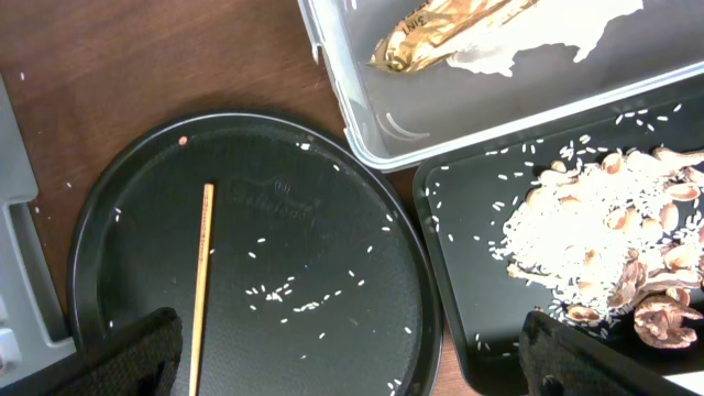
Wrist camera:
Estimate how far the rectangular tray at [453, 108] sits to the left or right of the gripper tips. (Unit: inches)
Right 3.2 inches.
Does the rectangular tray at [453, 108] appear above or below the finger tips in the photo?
Above.
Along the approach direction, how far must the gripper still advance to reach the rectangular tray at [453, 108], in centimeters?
Approx. 21.7 centimeters.
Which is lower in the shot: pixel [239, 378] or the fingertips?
Pixel [239, 378].
